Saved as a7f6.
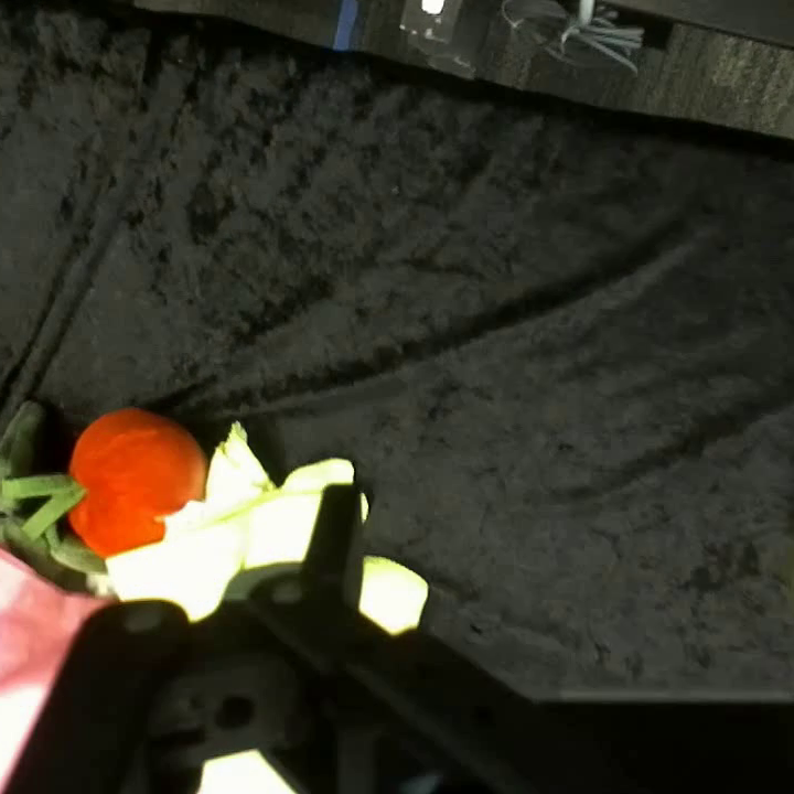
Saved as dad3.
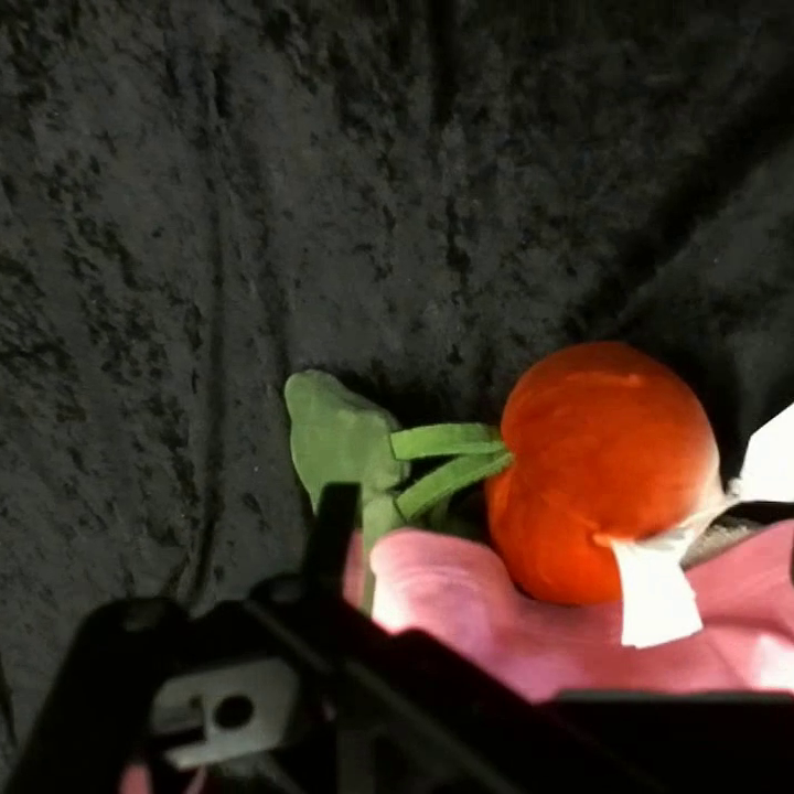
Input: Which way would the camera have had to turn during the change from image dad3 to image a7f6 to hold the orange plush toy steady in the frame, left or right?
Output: left
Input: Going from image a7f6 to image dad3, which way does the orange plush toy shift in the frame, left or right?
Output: right
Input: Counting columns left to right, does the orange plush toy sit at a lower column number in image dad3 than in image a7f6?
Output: no
